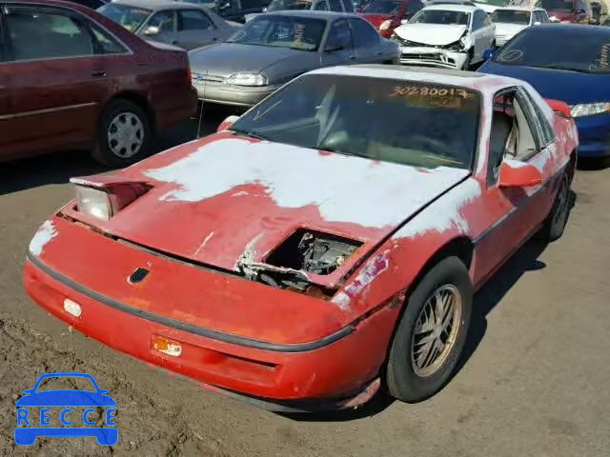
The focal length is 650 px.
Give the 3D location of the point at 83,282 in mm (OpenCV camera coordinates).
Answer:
(-933, 227, 2732)

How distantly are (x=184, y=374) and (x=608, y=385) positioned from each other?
6.88 feet

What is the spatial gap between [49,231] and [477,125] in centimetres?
234

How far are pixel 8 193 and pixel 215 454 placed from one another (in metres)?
3.88

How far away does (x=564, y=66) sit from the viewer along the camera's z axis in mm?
7684

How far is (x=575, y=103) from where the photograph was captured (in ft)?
22.7

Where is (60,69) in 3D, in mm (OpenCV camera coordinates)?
(-2192, -1431, 5816)

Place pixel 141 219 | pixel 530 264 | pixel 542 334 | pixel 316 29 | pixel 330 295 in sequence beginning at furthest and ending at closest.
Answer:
pixel 316 29 → pixel 530 264 → pixel 542 334 → pixel 141 219 → pixel 330 295

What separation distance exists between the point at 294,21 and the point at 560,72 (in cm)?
372

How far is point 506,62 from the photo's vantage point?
26.5 ft

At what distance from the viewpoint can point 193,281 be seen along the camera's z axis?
260 centimetres

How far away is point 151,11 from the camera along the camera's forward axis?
10.2 m

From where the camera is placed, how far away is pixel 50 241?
3.04 metres

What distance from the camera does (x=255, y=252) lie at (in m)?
2.67

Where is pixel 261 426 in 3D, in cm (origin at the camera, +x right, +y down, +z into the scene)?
(-19, 85, 279)

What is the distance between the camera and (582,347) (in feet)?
11.7

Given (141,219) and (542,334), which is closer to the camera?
(141,219)

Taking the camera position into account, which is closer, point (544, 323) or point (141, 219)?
point (141, 219)

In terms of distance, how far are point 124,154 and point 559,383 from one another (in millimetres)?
4776

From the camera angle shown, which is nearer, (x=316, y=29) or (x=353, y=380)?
(x=353, y=380)

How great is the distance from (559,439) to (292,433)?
1143mm

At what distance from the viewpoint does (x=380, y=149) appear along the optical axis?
3654mm

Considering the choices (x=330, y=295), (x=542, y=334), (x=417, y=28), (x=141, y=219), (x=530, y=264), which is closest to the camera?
(x=330, y=295)
